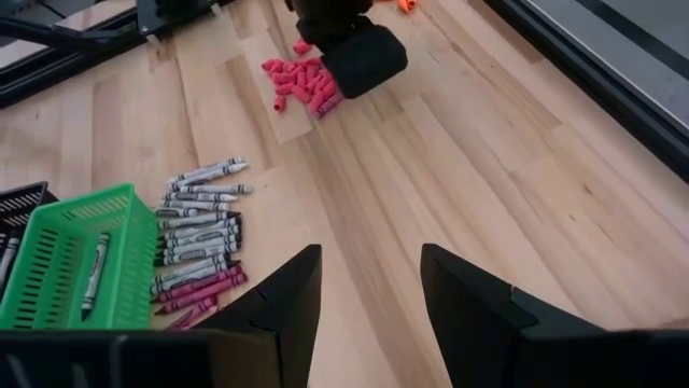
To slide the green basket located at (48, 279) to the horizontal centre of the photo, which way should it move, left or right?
right
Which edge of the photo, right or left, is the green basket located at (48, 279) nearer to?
left
